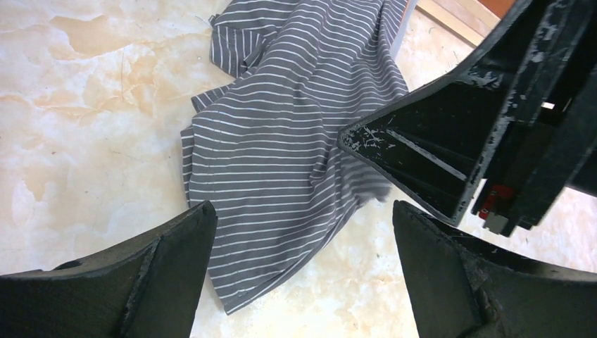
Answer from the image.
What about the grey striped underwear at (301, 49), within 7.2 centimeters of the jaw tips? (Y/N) N
